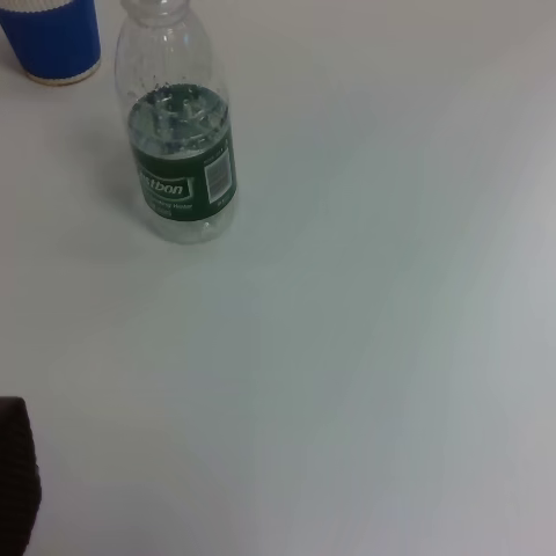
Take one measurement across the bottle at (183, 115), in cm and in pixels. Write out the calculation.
Actual span ≈ 5.6 cm
Opposite edges: (128, 129), (228, 105)
Span in the image = √((228 - 128)² + (129 - 105)²) = 103 px
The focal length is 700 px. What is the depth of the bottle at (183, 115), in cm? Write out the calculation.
Distance from the camera = focal length · actual span / span in the image = 700 · 5.6 / 103 = 38.1 cm
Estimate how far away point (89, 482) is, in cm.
35.5
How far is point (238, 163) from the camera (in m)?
0.49
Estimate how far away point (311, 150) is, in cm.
50.4
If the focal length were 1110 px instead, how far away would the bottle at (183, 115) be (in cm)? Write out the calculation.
Distance from the camera = focal length · actual span / span in the image = 1110 · 5.6 / 103 = 60.3 cm
